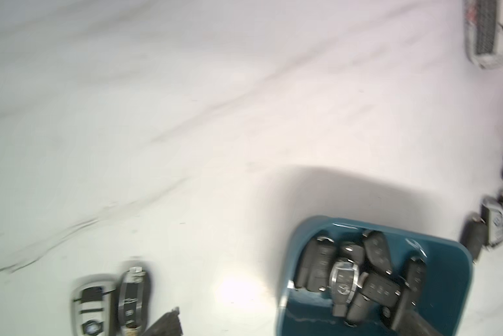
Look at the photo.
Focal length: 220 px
Someone sees this photo reflected in a mirror. Which half, left or right, should they look at to find the slim fob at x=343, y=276? Left
If the gripper was sweeping rightward in the camera view to line up with the slim fob and stopped now, which describes its error, overshot or stopped short? Stopped short
